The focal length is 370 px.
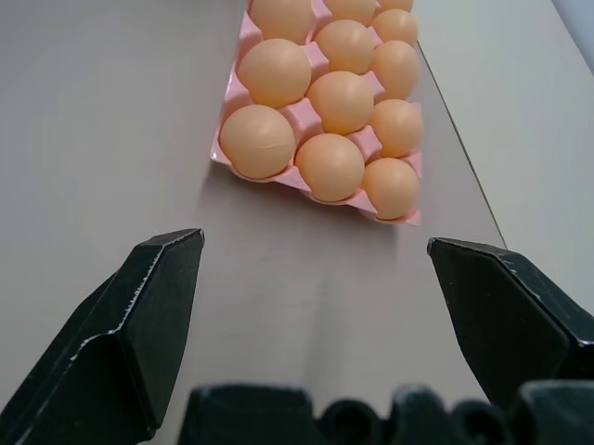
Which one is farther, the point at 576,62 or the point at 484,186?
the point at 576,62

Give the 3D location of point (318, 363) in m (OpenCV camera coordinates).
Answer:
(0.013, 0.073, 0.188)

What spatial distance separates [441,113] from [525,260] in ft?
0.97

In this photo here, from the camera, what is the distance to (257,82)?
20.7cm

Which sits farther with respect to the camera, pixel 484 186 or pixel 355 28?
pixel 484 186

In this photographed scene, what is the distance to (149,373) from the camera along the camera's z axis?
6.4 centimetres

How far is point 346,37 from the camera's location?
0.24m

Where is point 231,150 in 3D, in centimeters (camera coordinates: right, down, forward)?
(-3.2, -3.7, 18.9)

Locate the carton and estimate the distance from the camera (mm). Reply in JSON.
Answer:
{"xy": [306, 118], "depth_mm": 214}

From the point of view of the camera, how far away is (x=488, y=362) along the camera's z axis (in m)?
0.08

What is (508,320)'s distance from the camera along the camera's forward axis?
0.07 meters

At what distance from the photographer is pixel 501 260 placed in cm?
7.1

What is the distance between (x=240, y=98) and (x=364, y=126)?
80 mm

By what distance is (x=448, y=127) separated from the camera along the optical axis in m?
0.33

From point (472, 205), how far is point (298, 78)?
19.0cm

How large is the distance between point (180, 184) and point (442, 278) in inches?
5.80

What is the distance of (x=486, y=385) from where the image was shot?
0.251 ft

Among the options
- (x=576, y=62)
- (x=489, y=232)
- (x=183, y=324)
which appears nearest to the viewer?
(x=183, y=324)
